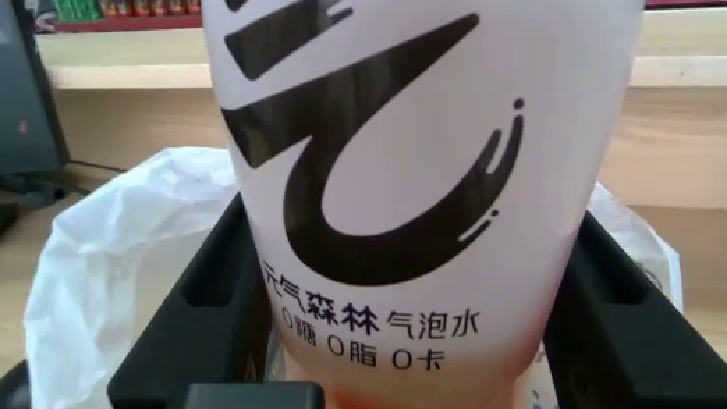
**Check if point (42,103) is closer to camera than point (662,54).**
no

**depth of point (238,253)**
9.6 cm

**Please tell me the depth of point (708,52) as seen from the camera.**
28.3 cm

**I'm wondering how far point (42,103) is from point (424,177).**
43.1 cm

